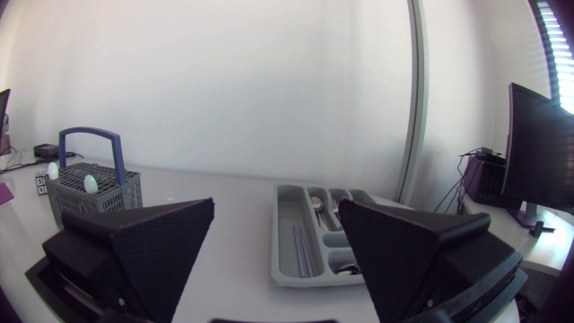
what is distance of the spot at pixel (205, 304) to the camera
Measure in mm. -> Depth: 210 millimeters.
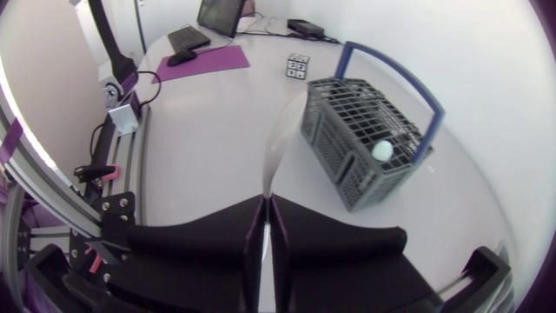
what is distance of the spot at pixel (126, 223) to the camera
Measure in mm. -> Depth: 205 millimeters.
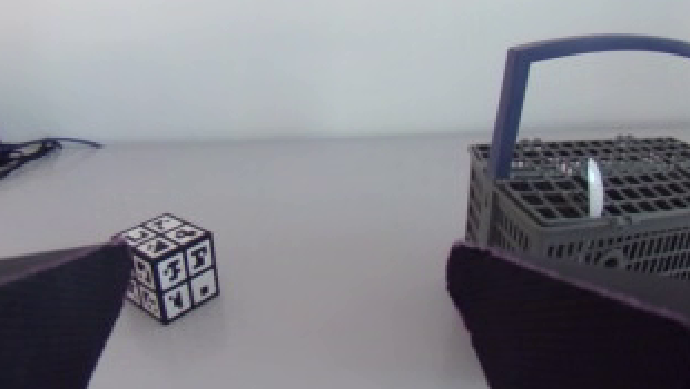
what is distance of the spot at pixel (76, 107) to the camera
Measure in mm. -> Depth: 764 millimeters.
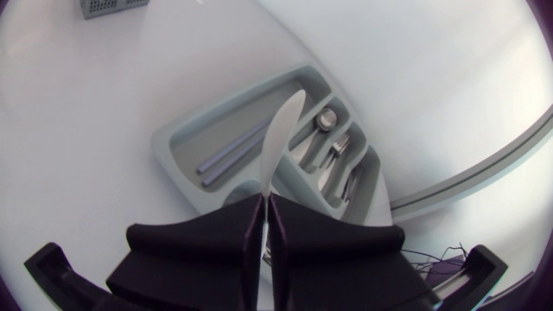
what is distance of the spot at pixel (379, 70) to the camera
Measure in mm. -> Depth: 515 millimeters.
